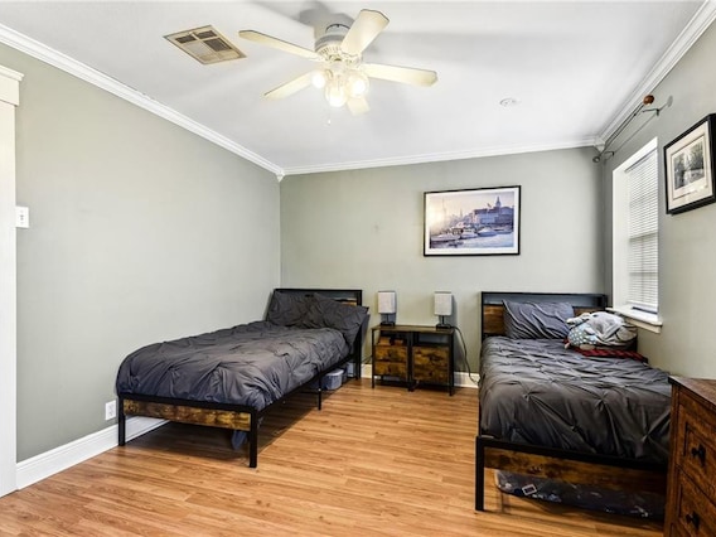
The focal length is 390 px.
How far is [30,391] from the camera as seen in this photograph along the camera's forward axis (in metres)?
2.24

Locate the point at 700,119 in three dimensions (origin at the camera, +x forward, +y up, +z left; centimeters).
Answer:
(207, 80, -184)

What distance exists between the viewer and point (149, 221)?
3.03 m

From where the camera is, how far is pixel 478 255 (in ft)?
13.7

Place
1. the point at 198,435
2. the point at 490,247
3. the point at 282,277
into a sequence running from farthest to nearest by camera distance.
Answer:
the point at 282,277, the point at 490,247, the point at 198,435

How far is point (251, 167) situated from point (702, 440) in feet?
14.0

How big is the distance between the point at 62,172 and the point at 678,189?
3.72 meters

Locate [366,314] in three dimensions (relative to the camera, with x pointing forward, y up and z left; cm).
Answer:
(431, -52, -9)

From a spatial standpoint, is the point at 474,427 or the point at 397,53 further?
the point at 474,427

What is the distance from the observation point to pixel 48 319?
7.65 ft

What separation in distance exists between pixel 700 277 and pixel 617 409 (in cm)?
89

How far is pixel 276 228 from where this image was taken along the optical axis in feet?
16.1

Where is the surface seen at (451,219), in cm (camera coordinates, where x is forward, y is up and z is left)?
(426, 54, -104)

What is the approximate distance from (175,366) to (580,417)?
7.94 ft

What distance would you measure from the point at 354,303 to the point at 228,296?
4.71 ft

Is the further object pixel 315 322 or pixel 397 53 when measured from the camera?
pixel 315 322

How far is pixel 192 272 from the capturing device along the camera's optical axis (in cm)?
347

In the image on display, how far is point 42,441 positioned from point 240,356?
1193mm

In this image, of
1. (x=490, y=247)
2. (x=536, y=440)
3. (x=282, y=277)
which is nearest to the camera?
(x=536, y=440)

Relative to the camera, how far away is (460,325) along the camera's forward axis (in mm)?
4223

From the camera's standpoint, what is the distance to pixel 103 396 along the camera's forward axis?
2646 mm

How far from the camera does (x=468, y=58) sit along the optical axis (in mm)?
2361

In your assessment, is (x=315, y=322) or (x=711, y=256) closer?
(x=711, y=256)
